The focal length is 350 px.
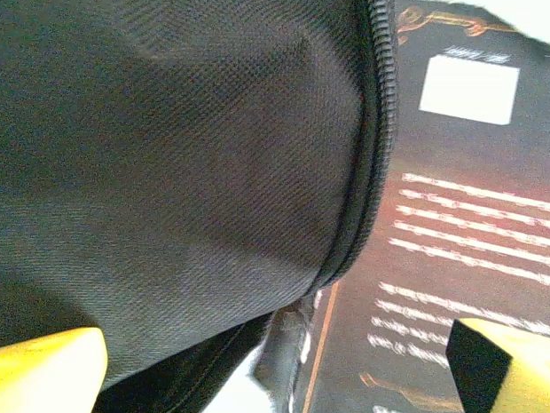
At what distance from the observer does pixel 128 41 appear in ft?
0.273

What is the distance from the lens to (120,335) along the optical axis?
96mm

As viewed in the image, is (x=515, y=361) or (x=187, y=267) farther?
(x=187, y=267)

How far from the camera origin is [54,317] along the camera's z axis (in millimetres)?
92

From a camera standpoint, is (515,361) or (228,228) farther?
(228,228)

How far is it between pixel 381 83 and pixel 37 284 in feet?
0.347

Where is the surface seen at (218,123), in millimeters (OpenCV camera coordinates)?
(-15, -21, 90)

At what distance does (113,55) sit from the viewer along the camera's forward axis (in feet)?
0.272

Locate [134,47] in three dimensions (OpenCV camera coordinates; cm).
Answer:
(-3.4, -3.9, 8.4)

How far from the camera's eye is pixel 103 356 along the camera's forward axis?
9.3 centimetres

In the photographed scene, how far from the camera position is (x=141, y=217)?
90 mm

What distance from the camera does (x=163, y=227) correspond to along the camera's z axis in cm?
9.3

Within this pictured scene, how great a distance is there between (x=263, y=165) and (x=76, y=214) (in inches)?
1.95

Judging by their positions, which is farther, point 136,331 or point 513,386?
point 136,331

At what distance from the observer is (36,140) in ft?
0.270

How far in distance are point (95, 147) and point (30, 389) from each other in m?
0.053

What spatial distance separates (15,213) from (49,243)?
0.41 inches

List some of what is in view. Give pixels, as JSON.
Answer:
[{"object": "zip", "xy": [379, 127]}, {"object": "white label", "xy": [468, 89]}]
